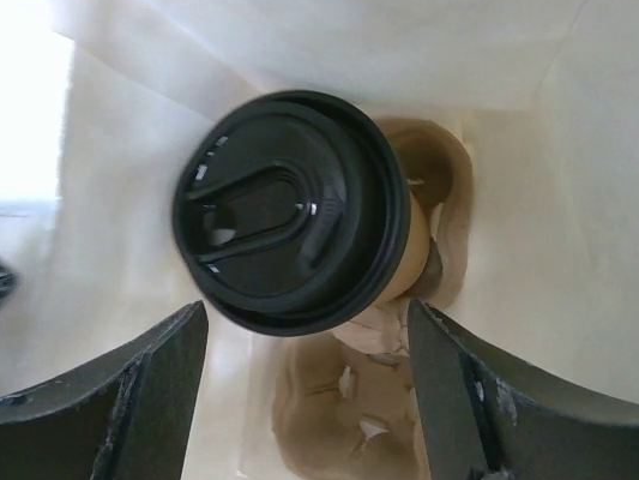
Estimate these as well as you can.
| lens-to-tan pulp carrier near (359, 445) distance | 298 millimeters |
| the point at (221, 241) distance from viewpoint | 186 millimeters |
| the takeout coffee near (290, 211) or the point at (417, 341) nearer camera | the point at (417, 341) |
